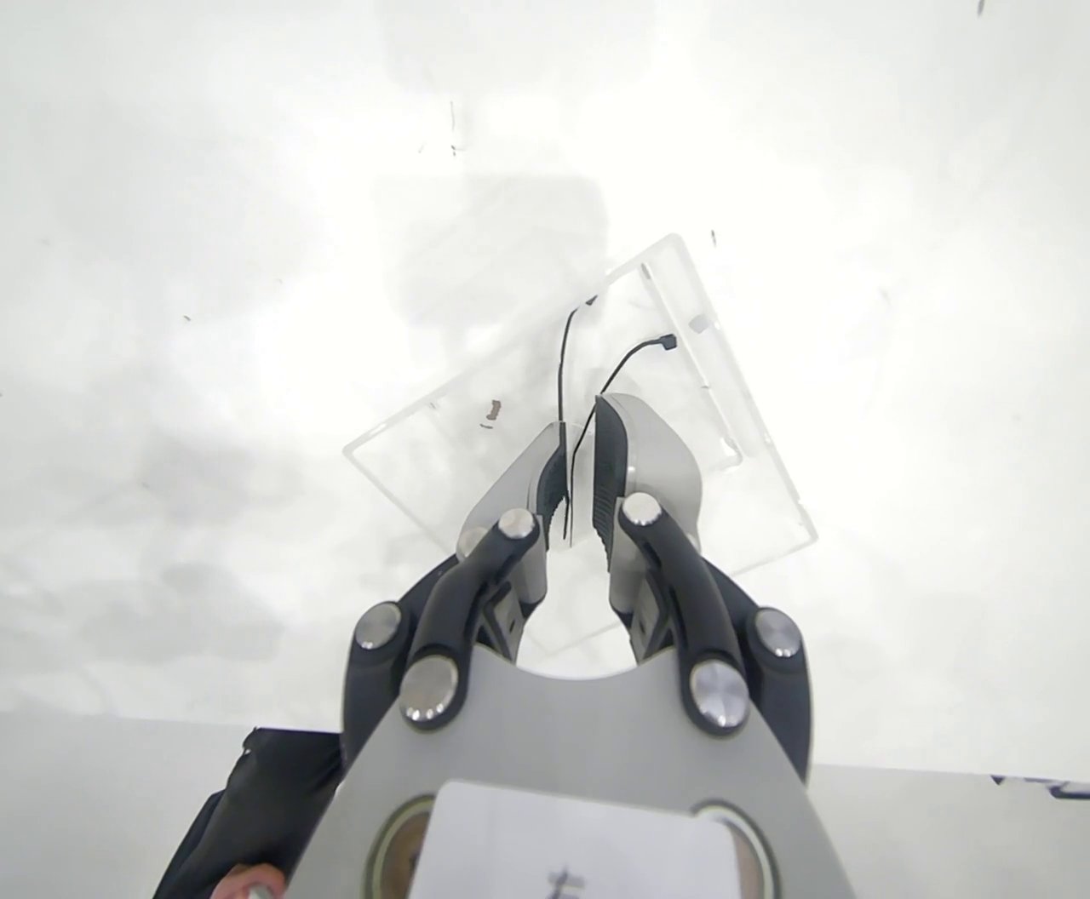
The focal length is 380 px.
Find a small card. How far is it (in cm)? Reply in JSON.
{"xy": [494, 841], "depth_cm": 4.4}
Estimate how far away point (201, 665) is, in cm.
19.2
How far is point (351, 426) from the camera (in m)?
0.138
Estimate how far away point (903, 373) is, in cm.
13.2
